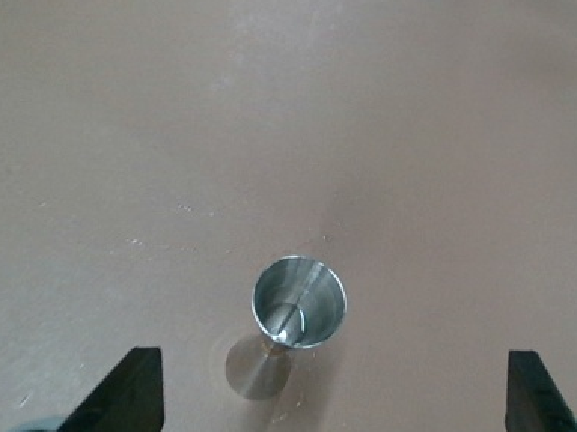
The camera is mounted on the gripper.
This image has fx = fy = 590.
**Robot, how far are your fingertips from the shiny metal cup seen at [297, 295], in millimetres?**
147 mm

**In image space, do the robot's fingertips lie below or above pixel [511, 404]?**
above

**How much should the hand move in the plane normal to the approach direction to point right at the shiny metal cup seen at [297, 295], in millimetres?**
left: 30 mm, down: 32 mm

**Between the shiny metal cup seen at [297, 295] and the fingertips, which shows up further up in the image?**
the shiny metal cup seen at [297, 295]

